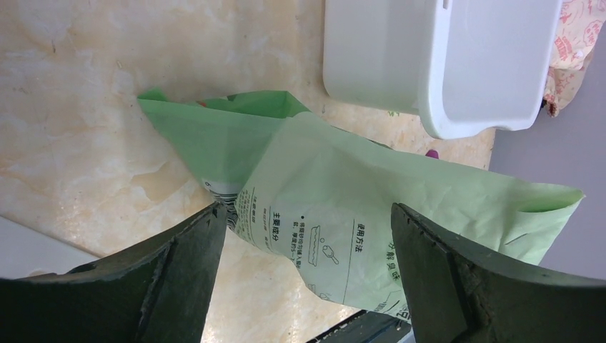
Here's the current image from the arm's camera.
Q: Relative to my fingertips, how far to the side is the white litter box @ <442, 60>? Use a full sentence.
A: The lateral offset of the white litter box @ <442, 60> from the gripper fingertips is 9.4 cm right.
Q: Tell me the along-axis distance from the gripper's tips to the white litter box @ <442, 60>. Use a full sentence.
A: In the pointing direction, the distance still to close between the jaws and the white litter box @ <442, 60> is 11.6 cm.
